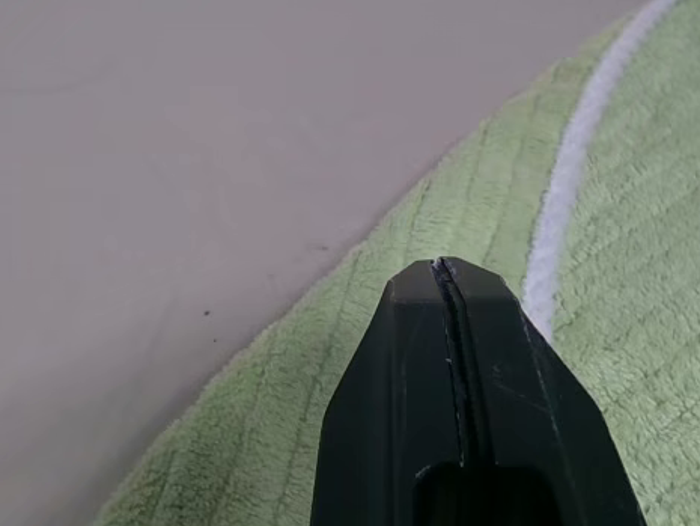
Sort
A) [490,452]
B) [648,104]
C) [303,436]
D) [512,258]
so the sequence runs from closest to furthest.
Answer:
1. [490,452]
2. [303,436]
3. [512,258]
4. [648,104]

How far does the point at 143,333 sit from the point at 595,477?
0.489 feet

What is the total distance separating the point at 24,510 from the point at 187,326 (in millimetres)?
59

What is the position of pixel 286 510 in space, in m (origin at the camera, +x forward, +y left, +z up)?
(0.107, 0.011, -0.043)

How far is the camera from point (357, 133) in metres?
0.234

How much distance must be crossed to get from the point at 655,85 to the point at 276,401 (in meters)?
0.204

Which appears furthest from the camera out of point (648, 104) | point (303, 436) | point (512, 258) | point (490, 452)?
point (648, 104)

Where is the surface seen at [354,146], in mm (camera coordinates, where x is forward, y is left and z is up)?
(228, -2, 45)

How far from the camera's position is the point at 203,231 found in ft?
0.679

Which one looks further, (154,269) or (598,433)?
(154,269)

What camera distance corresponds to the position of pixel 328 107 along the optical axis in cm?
24.8

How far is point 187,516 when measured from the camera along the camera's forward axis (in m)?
0.107

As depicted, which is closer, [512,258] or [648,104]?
[512,258]

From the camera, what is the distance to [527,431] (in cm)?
6.0

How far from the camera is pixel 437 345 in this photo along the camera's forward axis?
0.232 feet

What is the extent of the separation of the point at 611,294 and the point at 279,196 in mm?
117

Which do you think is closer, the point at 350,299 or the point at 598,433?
the point at 598,433

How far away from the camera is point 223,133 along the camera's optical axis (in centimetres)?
24.4

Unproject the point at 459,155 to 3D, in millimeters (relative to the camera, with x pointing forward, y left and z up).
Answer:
(197, -37, 36)

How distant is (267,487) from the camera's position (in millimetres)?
109

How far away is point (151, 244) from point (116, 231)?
0.017 metres

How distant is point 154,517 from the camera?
0.107 m

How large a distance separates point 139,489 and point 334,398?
6.1 cm
